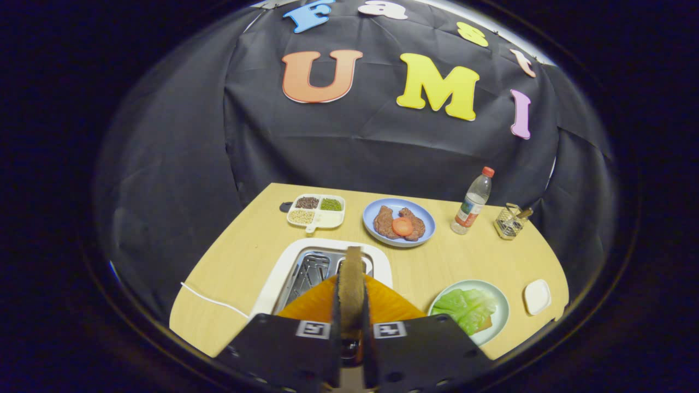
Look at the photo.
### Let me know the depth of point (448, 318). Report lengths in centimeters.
6.0

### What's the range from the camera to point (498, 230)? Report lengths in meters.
0.452

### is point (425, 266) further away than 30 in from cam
No

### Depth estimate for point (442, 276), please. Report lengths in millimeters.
332

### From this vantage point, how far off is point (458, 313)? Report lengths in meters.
0.210

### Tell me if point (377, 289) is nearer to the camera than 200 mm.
Yes

